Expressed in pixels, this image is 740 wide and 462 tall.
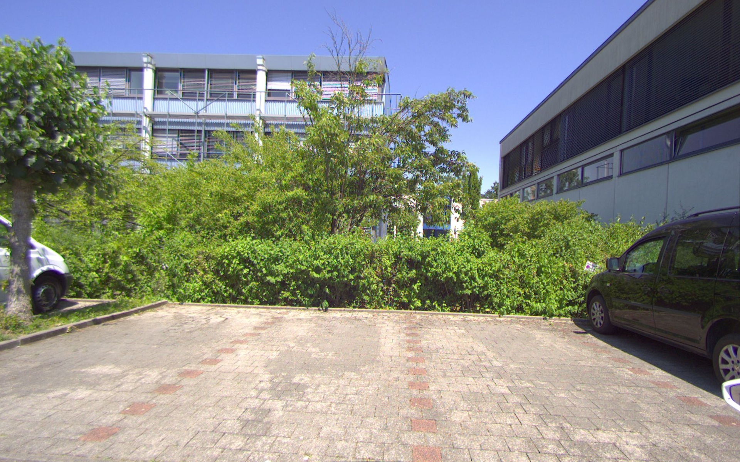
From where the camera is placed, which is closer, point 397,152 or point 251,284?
point 251,284

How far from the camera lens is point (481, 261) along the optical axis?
7.40 meters

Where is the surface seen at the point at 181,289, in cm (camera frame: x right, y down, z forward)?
(-388, 109, 770)

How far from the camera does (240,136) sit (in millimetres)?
8610

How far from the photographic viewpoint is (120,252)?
7.94 meters

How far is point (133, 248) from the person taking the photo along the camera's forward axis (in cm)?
804

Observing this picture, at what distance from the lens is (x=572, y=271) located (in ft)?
25.1

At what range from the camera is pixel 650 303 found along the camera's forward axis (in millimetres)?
4820

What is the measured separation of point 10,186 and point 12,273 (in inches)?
44.3

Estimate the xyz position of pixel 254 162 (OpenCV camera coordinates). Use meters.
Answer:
(-2.80, -1.63, 9.03)

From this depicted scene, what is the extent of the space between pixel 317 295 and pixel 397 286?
1679 mm

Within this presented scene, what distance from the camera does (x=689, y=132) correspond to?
12846mm

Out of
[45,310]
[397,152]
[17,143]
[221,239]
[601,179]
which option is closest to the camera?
[17,143]

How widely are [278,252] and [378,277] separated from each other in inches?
83.6

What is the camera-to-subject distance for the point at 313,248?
760 centimetres

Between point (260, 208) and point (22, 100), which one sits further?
point (260, 208)

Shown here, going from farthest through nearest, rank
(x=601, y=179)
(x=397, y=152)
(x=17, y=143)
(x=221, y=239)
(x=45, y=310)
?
1. (x=601, y=179)
2. (x=397, y=152)
3. (x=221, y=239)
4. (x=45, y=310)
5. (x=17, y=143)

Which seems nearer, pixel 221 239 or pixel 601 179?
pixel 221 239

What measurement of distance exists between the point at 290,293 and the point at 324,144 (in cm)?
324

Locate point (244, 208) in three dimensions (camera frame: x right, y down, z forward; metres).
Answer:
(-2.83, -0.54, 8.38)

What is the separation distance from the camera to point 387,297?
25.9 feet

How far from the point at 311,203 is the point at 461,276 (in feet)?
13.9

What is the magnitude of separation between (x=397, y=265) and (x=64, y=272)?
6.33 meters
